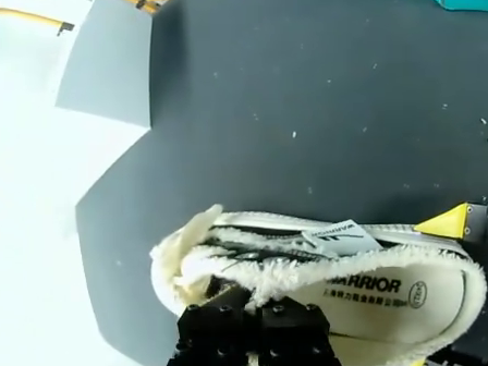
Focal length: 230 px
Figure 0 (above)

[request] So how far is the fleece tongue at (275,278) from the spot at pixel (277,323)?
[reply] They're about 2.0 centimeters apart.
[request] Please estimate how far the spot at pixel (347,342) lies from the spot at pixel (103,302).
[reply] My estimate is 48.5 centimeters.
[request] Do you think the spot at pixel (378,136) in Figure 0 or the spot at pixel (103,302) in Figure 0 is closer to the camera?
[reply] the spot at pixel (378,136) in Figure 0
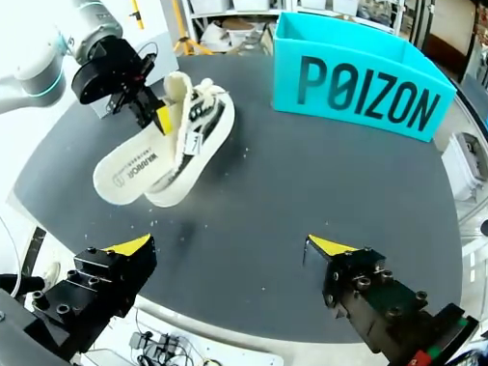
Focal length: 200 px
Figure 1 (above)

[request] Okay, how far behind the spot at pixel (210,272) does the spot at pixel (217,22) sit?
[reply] Something like 168.2 centimeters.
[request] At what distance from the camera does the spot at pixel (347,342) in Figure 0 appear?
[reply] Roughly 11.2 centimeters from the viewpoint.
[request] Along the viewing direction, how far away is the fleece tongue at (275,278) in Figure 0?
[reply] The fleece tongue at (275,278) in Figure 0 sits about 7.8 centimeters away.
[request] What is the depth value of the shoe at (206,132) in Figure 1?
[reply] Its depth is about 31.0 centimeters.
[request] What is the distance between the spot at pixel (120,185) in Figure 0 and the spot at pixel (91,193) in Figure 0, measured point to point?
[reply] Somewhere around 14.1 centimeters.
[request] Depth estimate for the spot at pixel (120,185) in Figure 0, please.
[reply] That's 32.9 centimeters.
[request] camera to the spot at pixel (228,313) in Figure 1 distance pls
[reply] The camera is 21.1 centimeters from the spot at pixel (228,313) in Figure 1.
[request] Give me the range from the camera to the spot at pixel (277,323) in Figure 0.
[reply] The camera is 7.7 centimeters from the spot at pixel (277,323) in Figure 0.
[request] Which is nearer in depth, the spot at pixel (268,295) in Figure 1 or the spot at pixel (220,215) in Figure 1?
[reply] The spot at pixel (268,295) in Figure 1, it seems.
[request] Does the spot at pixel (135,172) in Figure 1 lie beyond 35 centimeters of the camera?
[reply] nope
